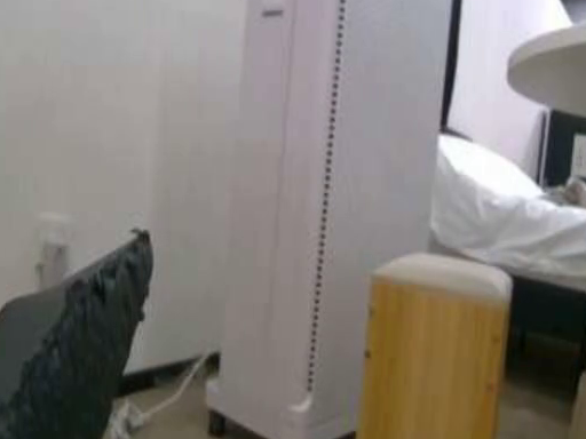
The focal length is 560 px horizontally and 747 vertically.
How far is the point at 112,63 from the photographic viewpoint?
142.7 centimetres

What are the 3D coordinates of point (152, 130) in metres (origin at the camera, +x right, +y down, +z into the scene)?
(-0.373, -0.177, 1.531)

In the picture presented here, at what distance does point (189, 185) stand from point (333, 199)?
599mm

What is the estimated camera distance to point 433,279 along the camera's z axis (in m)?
0.94

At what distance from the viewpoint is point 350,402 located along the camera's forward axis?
4.342 feet

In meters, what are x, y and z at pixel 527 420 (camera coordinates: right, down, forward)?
(0.760, 0.489, 1.713)

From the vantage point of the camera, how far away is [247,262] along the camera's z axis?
1.29 meters

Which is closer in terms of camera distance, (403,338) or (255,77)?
(403,338)

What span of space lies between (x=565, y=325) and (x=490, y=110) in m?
1.78

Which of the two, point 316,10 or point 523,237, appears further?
point 523,237

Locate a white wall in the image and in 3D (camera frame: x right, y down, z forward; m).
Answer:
(82, 76), at (-0.495, -0.254, 1.366)

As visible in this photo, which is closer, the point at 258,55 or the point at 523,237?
the point at 258,55

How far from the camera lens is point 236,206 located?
1.31m

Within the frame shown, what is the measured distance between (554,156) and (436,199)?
9.666 feet

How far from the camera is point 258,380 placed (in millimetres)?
1263

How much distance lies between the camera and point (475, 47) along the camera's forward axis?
3.19m

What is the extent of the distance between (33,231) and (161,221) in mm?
356

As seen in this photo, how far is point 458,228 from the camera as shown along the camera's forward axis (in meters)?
2.17
